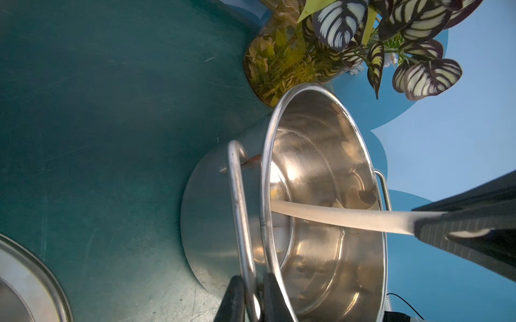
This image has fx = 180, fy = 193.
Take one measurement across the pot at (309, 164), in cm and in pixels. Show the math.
Physical size ≈ 27.4 cm
Opposite edges: (182, 205), (381, 201)
Apparent size = √((381 − 182)² + (205 − 201)²) = 199 px
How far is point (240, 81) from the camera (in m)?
0.35
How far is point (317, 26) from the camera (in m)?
0.21
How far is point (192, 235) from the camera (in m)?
0.20
